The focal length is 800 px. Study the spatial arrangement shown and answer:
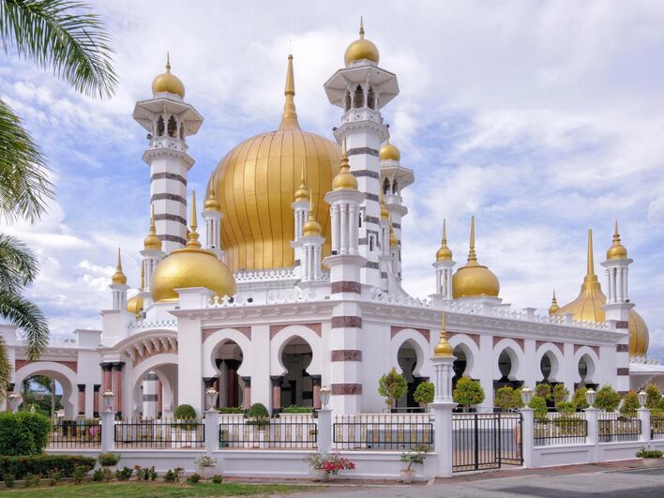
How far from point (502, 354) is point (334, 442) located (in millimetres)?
20556

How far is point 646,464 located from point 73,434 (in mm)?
15851

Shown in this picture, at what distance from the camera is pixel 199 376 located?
1129 inches

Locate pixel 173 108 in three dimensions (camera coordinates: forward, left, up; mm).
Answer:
(41095, 8134, 7241)

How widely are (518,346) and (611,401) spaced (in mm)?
4267

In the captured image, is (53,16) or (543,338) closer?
(53,16)

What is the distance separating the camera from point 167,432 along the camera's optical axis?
21340mm

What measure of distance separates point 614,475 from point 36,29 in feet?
53.7

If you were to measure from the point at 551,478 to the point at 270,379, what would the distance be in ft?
39.9

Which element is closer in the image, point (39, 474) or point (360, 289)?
point (39, 474)

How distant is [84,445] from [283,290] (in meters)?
15.6

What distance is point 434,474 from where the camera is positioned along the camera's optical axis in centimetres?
1847

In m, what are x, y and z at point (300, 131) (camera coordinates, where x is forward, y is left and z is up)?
(41.89, 1.65, 6.14)

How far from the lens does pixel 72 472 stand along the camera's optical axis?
61.0 feet

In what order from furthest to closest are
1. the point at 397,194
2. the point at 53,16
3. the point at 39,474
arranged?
the point at 397,194, the point at 39,474, the point at 53,16

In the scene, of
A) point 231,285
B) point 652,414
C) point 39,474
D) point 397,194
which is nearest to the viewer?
point 39,474

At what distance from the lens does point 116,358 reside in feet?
110

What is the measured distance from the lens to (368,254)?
34083 millimetres

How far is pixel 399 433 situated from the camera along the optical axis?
2065 cm

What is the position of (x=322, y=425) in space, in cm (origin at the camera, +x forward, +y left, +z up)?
(1930, 24, -425)

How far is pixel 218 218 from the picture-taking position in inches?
1506

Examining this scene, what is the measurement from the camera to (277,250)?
1516 inches

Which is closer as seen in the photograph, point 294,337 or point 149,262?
point 294,337
